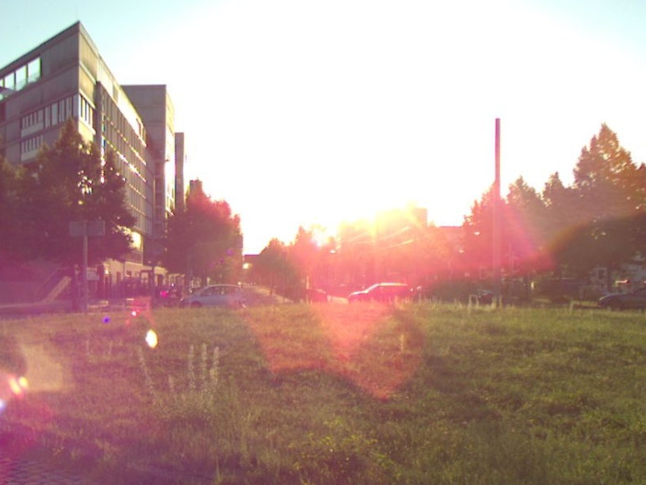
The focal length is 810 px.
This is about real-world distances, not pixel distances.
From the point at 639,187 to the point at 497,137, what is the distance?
1490 inches

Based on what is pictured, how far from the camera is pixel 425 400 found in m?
7.75

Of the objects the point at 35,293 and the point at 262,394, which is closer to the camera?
the point at 262,394

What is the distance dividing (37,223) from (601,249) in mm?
47641

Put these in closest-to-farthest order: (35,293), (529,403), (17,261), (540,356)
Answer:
(529,403)
(540,356)
(17,261)
(35,293)

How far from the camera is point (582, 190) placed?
72.4 meters

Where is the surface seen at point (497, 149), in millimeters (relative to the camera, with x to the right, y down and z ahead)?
(7702, -4043, 38615)

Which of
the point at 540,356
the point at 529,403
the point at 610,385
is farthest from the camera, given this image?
the point at 540,356

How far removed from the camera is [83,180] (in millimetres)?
51914

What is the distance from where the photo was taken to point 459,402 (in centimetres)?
785

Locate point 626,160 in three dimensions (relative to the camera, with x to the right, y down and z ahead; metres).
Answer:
(25.28, -6.76, 74.41)

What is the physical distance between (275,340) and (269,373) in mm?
3995

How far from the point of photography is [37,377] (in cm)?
940

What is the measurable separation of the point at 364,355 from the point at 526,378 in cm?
297

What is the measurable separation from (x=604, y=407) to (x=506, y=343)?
6090mm

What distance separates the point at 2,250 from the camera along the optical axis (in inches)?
1813

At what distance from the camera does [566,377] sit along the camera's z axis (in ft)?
30.5

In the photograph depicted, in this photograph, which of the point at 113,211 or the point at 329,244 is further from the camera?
the point at 329,244

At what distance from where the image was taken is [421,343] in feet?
44.3

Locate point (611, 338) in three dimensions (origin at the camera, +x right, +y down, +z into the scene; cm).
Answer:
(458, 152, 1400)

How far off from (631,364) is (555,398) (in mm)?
3646

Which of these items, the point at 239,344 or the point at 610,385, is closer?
the point at 610,385

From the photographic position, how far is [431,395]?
8457mm
